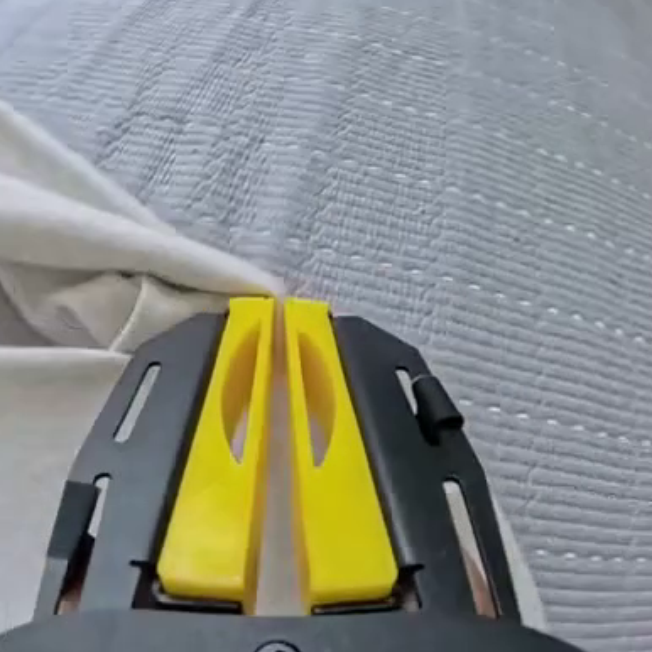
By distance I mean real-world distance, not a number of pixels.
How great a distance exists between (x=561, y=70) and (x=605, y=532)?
0.350 m

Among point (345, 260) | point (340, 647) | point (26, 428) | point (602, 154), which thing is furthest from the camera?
point (602, 154)

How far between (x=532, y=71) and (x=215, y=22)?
25.4 centimetres

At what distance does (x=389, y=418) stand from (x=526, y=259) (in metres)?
0.208

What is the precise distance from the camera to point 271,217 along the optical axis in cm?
23.9

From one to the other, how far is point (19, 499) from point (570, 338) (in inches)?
11.05

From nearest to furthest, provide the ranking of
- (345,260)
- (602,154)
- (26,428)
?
(26,428) < (345,260) < (602,154)

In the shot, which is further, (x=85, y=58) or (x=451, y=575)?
(x=85, y=58)

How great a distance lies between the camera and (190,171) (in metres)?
0.242

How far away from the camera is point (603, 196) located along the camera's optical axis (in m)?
0.289

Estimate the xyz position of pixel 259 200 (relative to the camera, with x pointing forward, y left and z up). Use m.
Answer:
(0.243, 0.035, 0.067)

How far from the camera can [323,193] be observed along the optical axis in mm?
251

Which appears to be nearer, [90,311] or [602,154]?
[90,311]

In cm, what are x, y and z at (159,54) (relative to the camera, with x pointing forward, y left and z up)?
(27.6, 11.2, 18.5)

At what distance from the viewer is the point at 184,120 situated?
256 millimetres

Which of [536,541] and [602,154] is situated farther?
[602,154]

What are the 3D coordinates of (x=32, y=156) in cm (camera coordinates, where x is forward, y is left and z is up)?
(20.7, 15.3, 8.8)

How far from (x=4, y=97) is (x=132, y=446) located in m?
0.299

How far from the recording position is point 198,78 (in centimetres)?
27.1

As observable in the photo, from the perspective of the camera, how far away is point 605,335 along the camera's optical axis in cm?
24.7

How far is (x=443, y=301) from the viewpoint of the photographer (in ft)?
0.778

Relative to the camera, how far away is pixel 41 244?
0.183 metres
